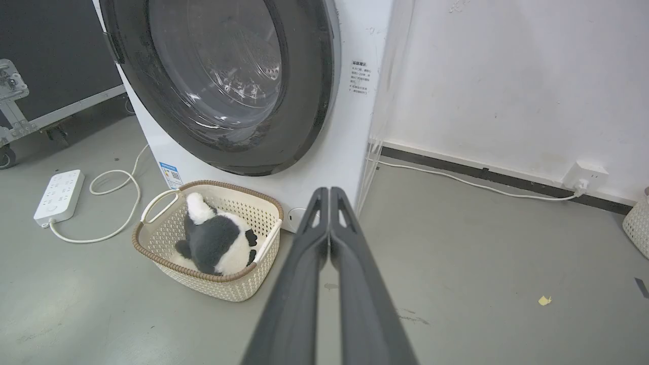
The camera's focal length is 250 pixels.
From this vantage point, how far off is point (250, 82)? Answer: I'd say 50.7 cm.
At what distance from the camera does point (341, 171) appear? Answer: Approximately 49.8 cm.
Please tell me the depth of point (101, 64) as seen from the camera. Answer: It's 105.6 cm away.
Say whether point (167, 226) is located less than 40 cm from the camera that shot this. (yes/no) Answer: No
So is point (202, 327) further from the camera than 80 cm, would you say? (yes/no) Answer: No
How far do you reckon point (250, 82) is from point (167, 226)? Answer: 40.8 cm
